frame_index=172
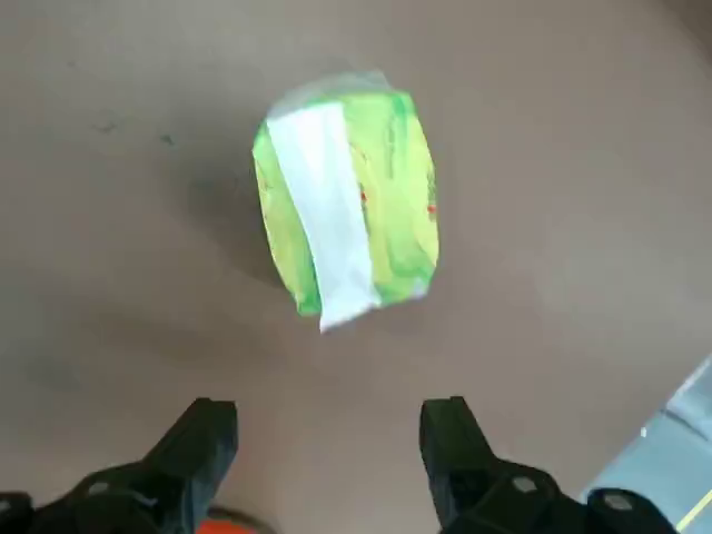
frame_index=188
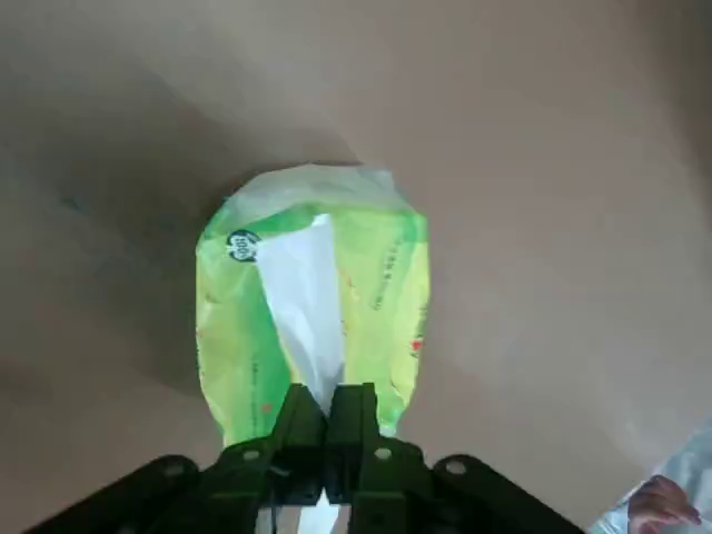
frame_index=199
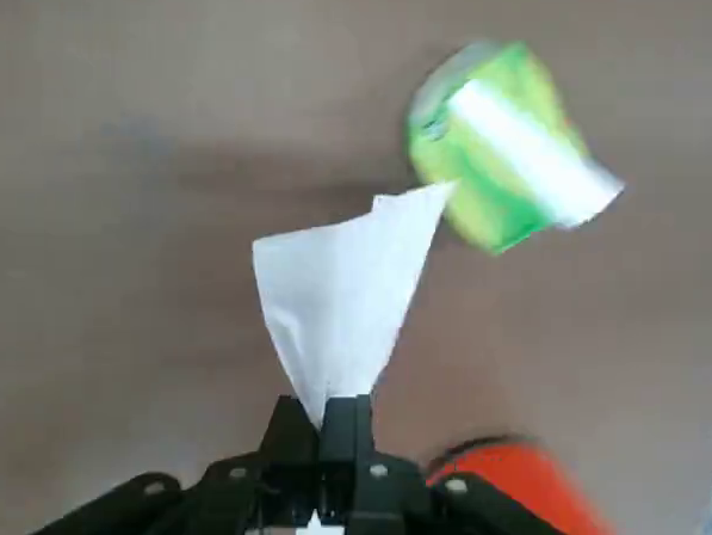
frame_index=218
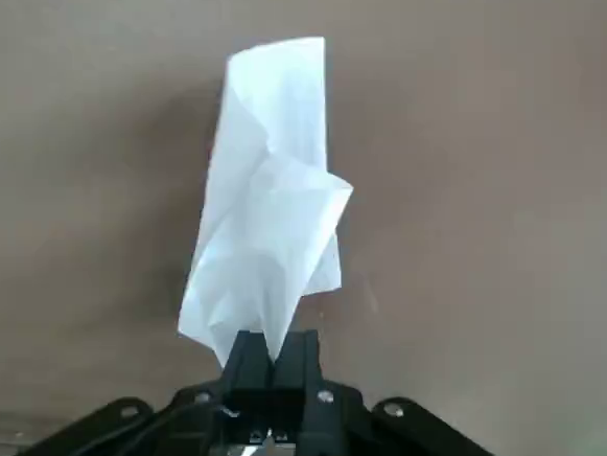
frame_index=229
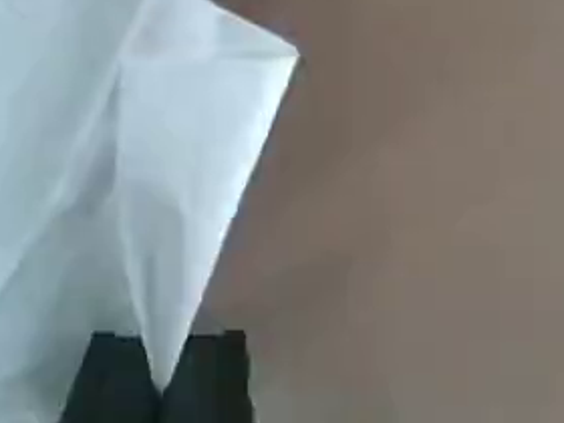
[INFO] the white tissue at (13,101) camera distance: 0.144m.
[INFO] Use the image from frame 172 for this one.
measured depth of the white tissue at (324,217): 0.238m.
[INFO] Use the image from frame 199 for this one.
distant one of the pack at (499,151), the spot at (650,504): The spot at (650,504).
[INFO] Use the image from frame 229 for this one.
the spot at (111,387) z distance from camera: 0.125m.
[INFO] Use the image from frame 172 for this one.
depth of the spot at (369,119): 0.245m.
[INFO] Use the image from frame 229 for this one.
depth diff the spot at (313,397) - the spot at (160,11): 0.066m.
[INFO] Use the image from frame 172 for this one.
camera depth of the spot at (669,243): 0.389m.
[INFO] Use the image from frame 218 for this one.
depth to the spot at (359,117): 0.192m.
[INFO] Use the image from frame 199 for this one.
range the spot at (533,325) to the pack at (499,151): 0.199m.
